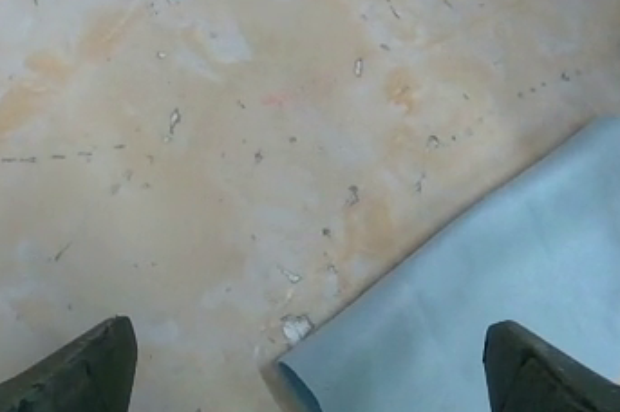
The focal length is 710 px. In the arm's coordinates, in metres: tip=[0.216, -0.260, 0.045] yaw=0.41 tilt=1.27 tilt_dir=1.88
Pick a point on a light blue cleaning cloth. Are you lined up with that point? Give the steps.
Light blue cleaning cloth: at (568, 252)
Spot straight below the gripper: (278, 367)
Gap right in the picture: about 0.093 m
Gap up in the picture: about 0.043 m
Picture right, in the arm's axes = (cos(yaw), sin(yaw)) = (cos(0.41), sin(0.41)) = (0.917, 0.399)
Picture up, in the arm's axes = (-sin(yaw), cos(yaw)) = (-0.399, 0.917)
Move = gap right * picture right + gap up * picture up = 0.093 * (0.917, 0.399) + 0.043 * (-0.399, 0.917) = (0.068, 0.077) m
New position = tip + move = (0.216, -0.260) + (0.068, 0.077) = (0.284, -0.183) m
Distance to move = sqrt(0.068^2 + 0.077^2) = 0.103 m
Lined up (within 0.02 m)? 0.103 >= 0.02, so no
